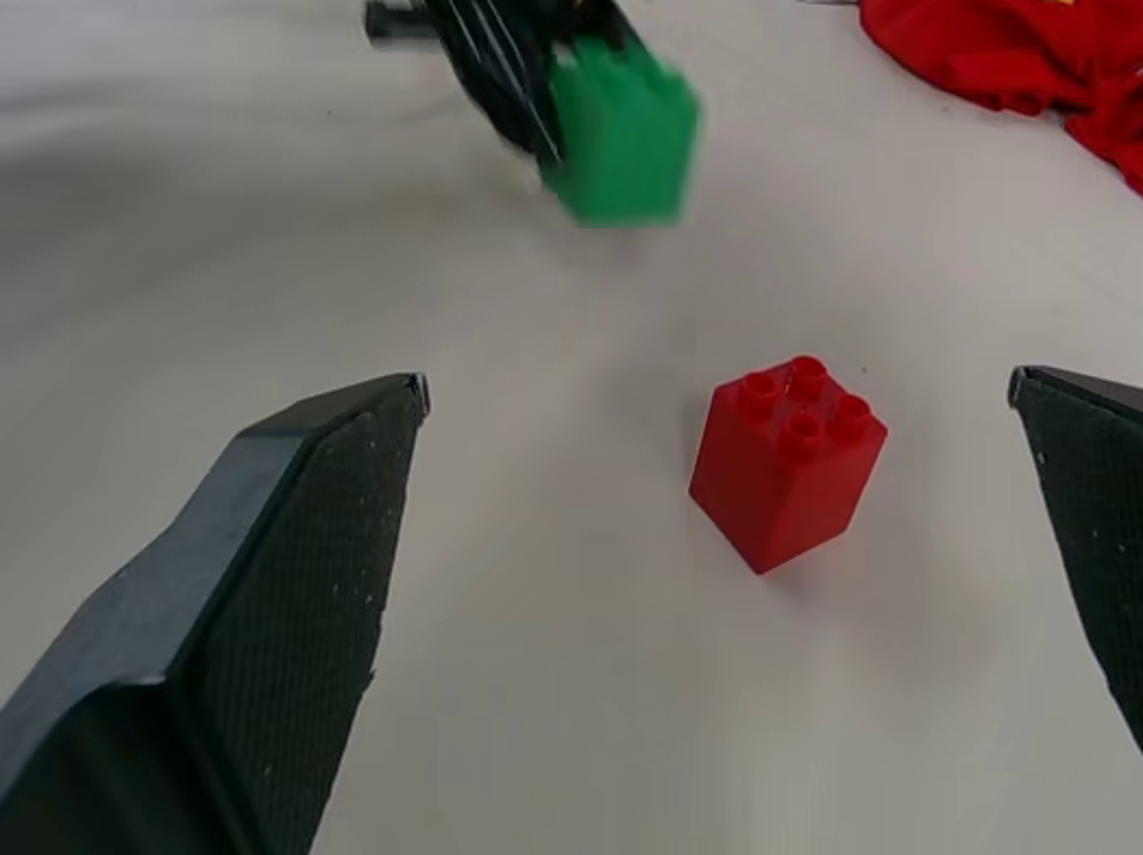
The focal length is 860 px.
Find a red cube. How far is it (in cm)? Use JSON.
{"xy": [784, 455], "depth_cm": 19.5}
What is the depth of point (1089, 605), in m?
0.087
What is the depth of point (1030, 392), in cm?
10.2
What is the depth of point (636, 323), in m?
0.284
